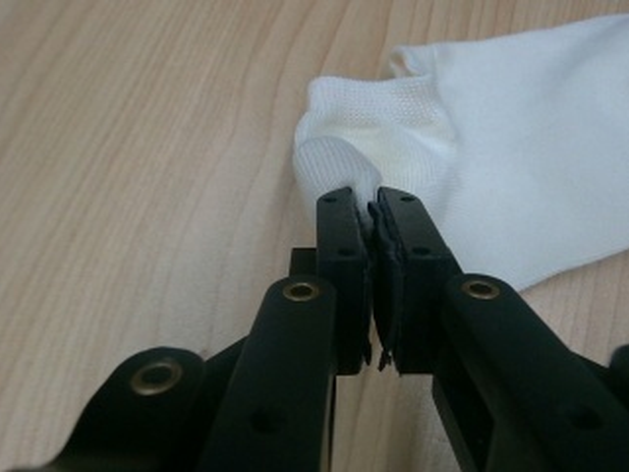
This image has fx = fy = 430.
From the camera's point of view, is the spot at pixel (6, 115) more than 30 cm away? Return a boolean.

False

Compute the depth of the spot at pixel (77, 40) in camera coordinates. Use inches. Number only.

6.7

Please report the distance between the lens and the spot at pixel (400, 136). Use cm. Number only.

11.5

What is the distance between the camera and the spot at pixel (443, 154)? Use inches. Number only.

4.5

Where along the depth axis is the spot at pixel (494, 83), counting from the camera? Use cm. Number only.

12.7

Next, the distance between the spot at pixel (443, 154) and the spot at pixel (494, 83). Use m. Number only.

0.034

